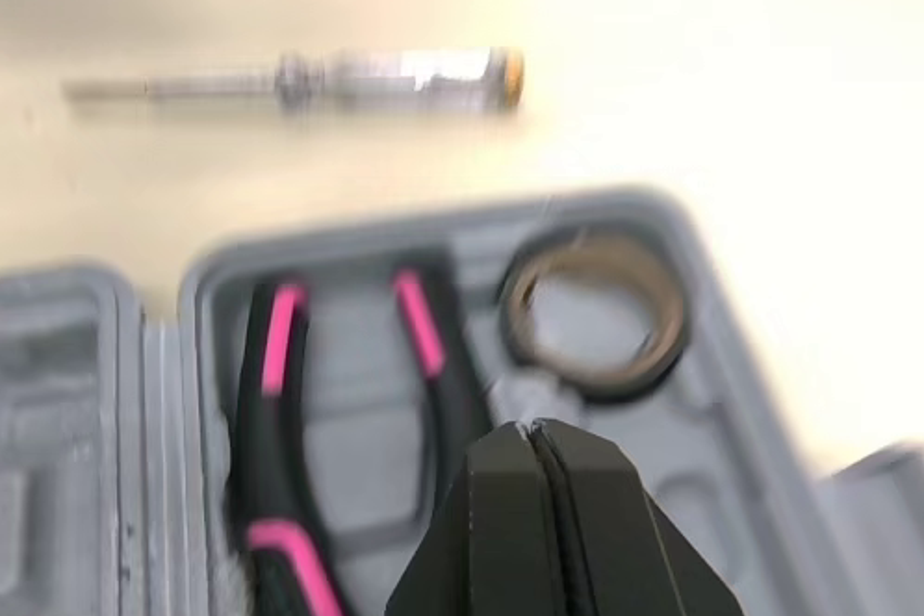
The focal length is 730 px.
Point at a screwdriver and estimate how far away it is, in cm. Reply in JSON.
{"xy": [464, 77], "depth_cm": 21.4}
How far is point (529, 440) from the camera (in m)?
0.083
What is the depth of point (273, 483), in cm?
14.1
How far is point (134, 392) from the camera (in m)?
0.145
